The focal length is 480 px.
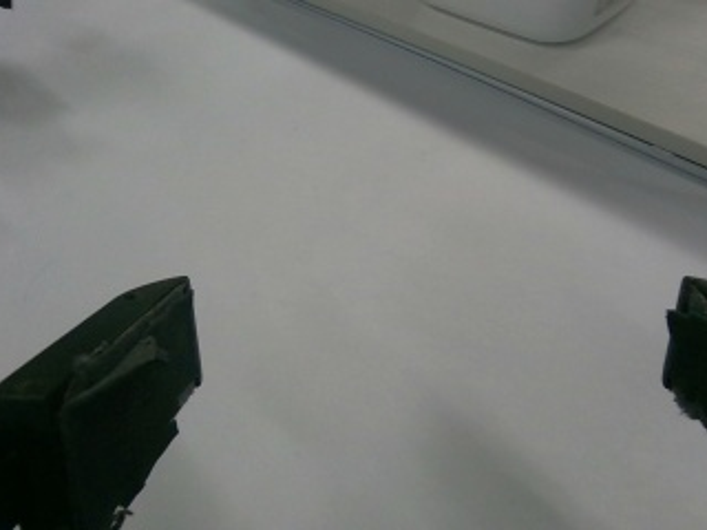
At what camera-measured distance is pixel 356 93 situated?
0.273m

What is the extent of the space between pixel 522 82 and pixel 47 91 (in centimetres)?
28.8

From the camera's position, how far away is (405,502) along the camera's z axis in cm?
14.4

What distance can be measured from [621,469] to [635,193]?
12.0 centimetres

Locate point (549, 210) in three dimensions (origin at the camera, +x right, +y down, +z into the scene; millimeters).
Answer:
(85, -23, 203)

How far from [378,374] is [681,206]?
0.147m

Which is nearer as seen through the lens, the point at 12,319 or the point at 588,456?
the point at 588,456

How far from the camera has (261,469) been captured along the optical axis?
156mm

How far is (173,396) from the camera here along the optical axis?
80mm

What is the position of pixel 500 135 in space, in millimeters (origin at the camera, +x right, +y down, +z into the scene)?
(74, -65, 236)

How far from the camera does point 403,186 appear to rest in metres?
0.224

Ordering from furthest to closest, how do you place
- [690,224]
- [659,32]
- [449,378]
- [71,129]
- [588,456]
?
[71,129]
[659,32]
[690,224]
[449,378]
[588,456]

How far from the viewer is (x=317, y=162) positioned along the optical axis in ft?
0.794

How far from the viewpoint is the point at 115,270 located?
216mm

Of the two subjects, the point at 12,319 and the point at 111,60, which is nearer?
the point at 12,319

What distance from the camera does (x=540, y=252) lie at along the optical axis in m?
0.190

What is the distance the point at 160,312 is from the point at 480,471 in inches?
4.40

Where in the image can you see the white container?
(526, 16)
